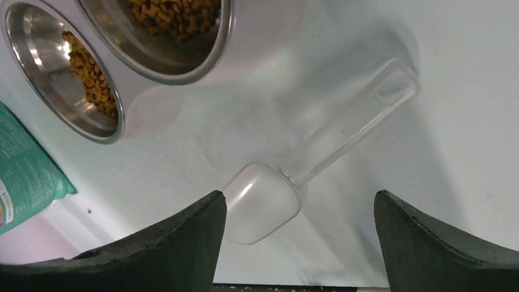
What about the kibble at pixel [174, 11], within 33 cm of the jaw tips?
yes

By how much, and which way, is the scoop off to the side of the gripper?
left by 3.6 cm

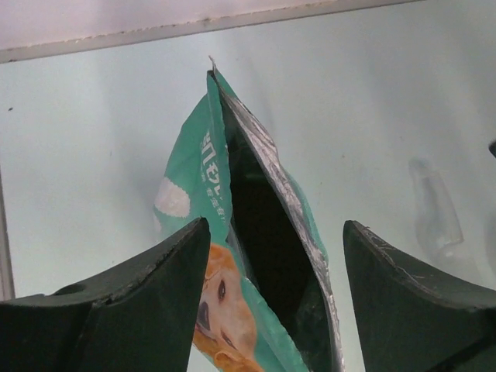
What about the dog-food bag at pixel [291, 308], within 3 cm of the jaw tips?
no

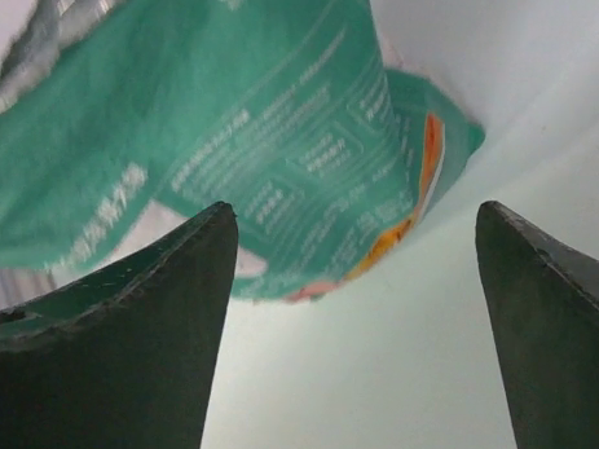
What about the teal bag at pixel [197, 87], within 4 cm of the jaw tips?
no

